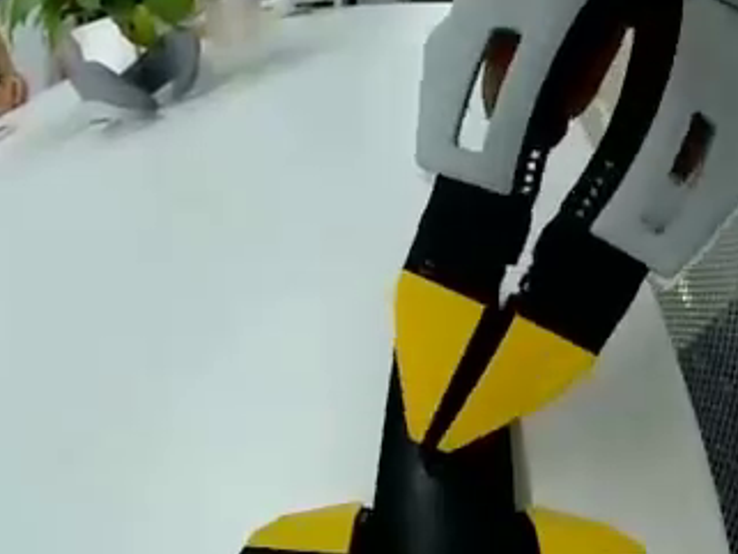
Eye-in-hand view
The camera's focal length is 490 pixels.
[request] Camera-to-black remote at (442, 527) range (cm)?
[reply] ~10.3 cm
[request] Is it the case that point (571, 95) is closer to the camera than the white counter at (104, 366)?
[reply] Yes
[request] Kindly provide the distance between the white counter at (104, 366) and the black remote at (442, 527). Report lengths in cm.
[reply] ~16.0 cm
